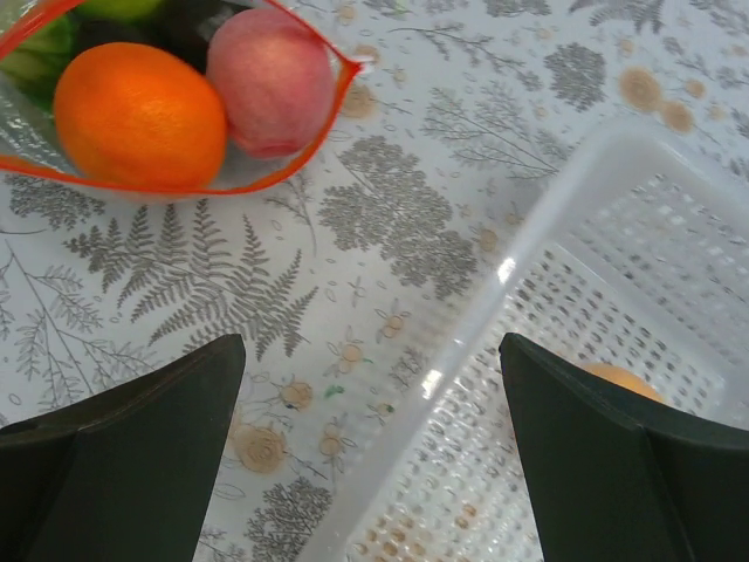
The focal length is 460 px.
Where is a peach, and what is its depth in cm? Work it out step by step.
Pixel: (272, 76)
Opposite edges: (223, 100), (327, 58)
Size in the image = sqrt((327 - 223)^2 + (100 - 58)^2) = 112 px
Physical size: about 6.2 cm
Distance from the camera = focal length * physical size / size in the image = 460 * 6.2 / 112 = 25.5 cm
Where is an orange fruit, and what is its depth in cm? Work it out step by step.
Pixel: (142, 122)
Opposite edges: (127, 184), (156, 49)
Size in the image = sqrt((156 - 127)^2 + (184 - 49)^2) = 138 px
Physical size: about 6.9 cm
Distance from the camera = focal length * physical size / size in the image = 460 * 6.9 / 138 = 23.0 cm
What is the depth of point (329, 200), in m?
0.321
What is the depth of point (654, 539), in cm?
6.9
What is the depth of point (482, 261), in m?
0.335
